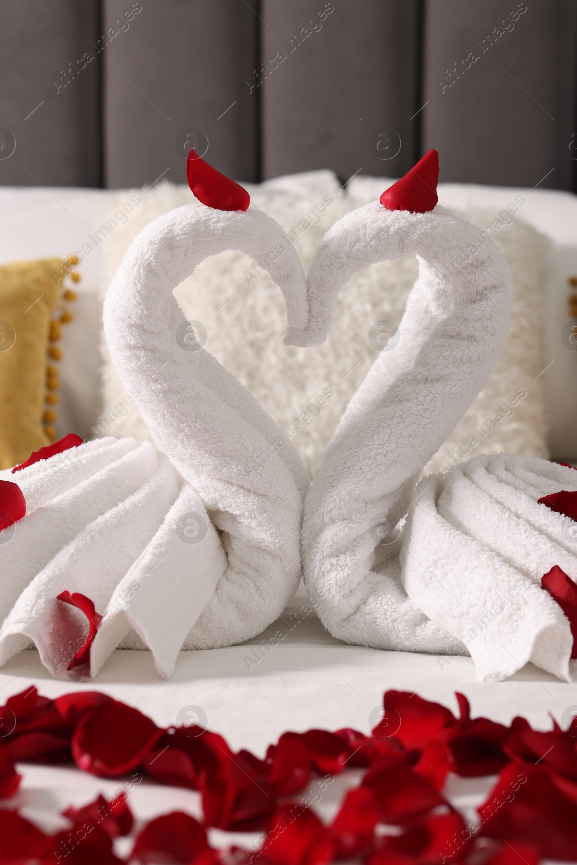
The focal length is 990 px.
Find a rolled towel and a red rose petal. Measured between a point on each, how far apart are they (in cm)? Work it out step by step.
Rolled towel: pixel (396, 413), depth: about 74.5 cm
Red rose petal: pixel (113, 740), depth: about 53.7 cm
Difference in the image plane: about 25.2 cm
Depth difference = 74.5 - 53.7 = 20.8 cm
Distance = sqrt(difference in the image plane^2 + depth difference^2) = sqrt(25.2^2 + 20.8^2) = 32.7 cm
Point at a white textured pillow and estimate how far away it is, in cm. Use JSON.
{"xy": [347, 346], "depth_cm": 100.4}
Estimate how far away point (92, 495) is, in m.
0.711
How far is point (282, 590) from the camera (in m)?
0.717
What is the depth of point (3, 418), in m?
0.991
